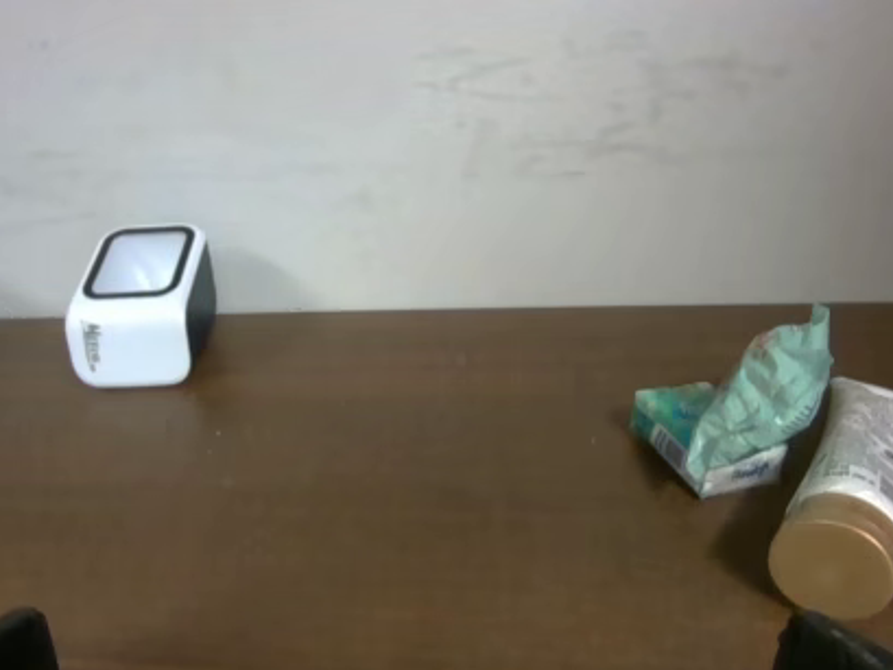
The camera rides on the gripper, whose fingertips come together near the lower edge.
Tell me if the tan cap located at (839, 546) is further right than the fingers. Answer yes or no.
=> yes
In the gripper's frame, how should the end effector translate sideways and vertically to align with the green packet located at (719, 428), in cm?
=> It's 15.9 centimeters to the right and 9.6 centimeters down in the gripper's frame.
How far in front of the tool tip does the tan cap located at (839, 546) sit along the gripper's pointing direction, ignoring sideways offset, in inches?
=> Approx. 6.7 inches.
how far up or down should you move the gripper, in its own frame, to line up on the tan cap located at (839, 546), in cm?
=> The TCP, moving up or down in the gripper's frame to center on the tan cap located at (839, 546), needs to go 11.0 centimeters down.
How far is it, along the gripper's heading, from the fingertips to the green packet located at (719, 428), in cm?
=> 24.9 centimeters from the fingertips.
